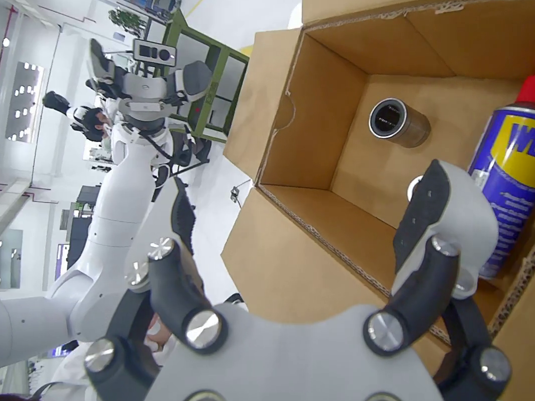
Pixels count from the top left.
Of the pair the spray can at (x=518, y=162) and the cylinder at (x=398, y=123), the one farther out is the cylinder.
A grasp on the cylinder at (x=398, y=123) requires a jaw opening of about 4.7 cm.
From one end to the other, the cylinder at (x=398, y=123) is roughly 8.6 cm.
